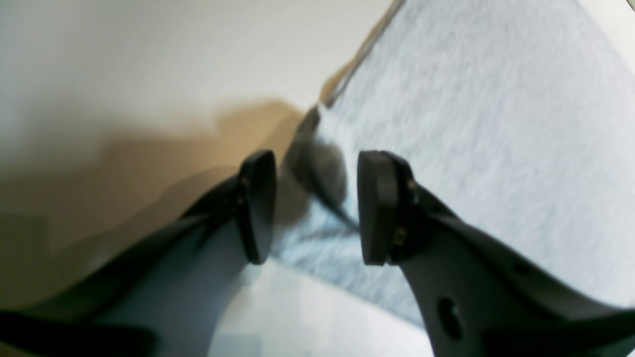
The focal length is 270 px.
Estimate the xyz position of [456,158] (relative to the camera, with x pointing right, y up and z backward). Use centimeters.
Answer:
(9.2, 1.6, -18.4)

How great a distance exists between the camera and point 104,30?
0.144 metres

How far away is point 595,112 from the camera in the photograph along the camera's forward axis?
0.237 meters

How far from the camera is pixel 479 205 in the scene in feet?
0.591

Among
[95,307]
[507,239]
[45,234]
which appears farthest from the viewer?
[507,239]

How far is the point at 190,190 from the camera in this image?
0.137 metres

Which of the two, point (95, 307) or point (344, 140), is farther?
point (344, 140)

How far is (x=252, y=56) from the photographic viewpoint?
0.163 m

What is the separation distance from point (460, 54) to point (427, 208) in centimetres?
18.2

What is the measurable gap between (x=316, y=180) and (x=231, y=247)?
0.076 metres

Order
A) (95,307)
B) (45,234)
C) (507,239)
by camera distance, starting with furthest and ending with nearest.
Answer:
(507,239), (45,234), (95,307)

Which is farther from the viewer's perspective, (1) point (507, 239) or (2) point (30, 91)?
(1) point (507, 239)

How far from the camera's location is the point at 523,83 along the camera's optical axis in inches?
8.70

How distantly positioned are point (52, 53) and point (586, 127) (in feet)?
1.245

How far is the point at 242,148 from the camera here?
14.9cm

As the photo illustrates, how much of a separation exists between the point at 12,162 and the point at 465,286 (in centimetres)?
18.8

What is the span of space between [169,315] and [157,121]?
4.48 inches

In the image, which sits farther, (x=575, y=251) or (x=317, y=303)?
(x=575, y=251)

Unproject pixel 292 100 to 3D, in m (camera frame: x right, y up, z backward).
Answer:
(-0.018, 0.049, -0.163)

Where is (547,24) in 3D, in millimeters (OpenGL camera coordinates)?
(212, 148, -250)

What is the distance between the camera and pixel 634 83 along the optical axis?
26.6 centimetres

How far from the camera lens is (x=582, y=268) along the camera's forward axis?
0.192m

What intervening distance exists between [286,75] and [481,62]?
0.159m
